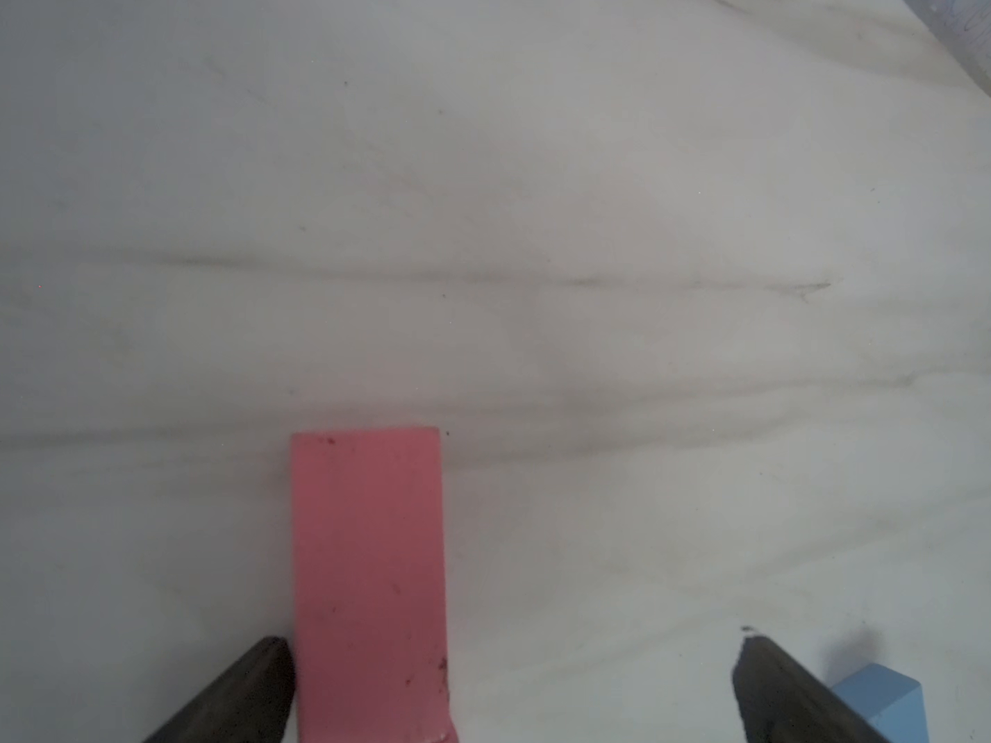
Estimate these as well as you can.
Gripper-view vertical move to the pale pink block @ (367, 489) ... Up.
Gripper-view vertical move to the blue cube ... Down.
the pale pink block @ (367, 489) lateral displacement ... Left: 2.9 centimeters.
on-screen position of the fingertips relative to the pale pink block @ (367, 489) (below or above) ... Below.
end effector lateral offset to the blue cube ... Right: 11.9 centimeters.
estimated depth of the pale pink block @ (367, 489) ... 9.1 centimeters.
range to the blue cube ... 15.3 centimeters.
